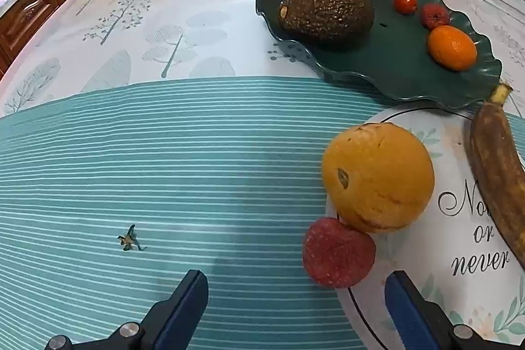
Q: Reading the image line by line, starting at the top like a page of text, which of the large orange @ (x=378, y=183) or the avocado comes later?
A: the large orange
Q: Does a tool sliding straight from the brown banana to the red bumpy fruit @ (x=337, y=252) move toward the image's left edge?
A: yes
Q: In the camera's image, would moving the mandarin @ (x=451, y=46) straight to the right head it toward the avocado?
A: no
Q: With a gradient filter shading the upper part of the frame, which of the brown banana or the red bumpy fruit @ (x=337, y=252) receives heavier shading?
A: the brown banana
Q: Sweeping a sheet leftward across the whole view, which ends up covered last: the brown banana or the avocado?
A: the avocado
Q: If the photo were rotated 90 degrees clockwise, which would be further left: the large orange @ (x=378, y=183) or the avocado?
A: the large orange
